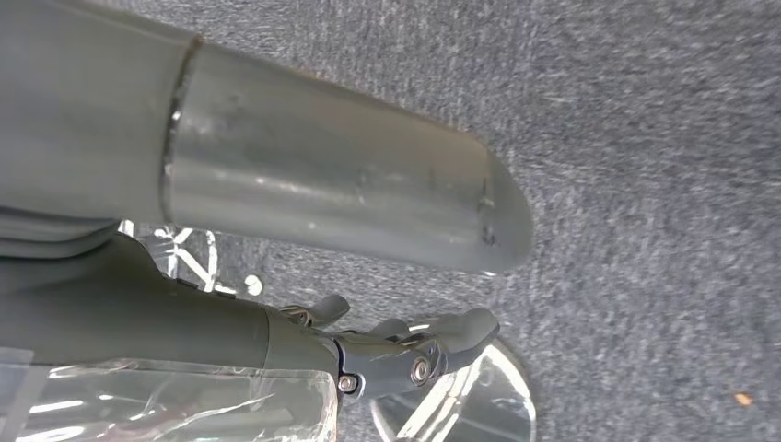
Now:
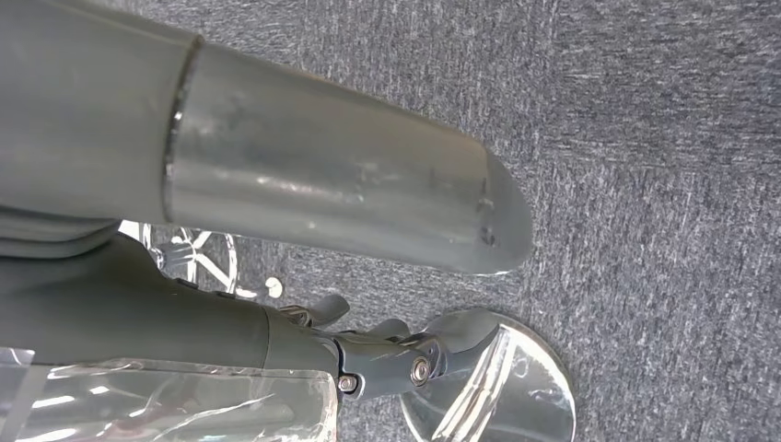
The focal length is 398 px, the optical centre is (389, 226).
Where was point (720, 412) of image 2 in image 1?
[668, 426]
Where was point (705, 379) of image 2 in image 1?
[655, 395]
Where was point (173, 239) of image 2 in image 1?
[156, 232]
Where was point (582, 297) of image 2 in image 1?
[547, 311]
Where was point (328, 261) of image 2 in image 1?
[307, 262]
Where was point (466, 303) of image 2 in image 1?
[437, 311]
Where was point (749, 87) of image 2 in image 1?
[708, 121]
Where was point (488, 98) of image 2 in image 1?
[468, 114]
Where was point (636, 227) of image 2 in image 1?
[601, 248]
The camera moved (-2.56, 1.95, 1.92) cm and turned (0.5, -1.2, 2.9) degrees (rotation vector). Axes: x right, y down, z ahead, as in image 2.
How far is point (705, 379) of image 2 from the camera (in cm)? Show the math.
Match in image 1: (655, 395)
Lens distortion: small
With the camera's turn undone = (655, 395) rotated by (-0.5, 1.2, -2.9) degrees = (677, 387)
Disparity in x = 677 - 705 = -28 px
Pixels from centre = 677 - 389 = 288 px
Depth = (focal length × move right - pixels from centre × move ahead) / disparity = (398 × (-2.56) - 288 × 1.92) / (-28) = (-1018.88 - 552.96) / (-28) = -1571.84 / (-28) = 56.1 cm
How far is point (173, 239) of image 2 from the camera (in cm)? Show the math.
Match in image 1: (156, 232)
Lens distortion: small
With the camera's turn undone = (156, 232) rotated by (-0.5, 1.2, -2.9) degrees = (168, 247)
Disparity in y = 247 - 239 = 8 px, too small to triangulate
Depth ≈ 91.0 cm
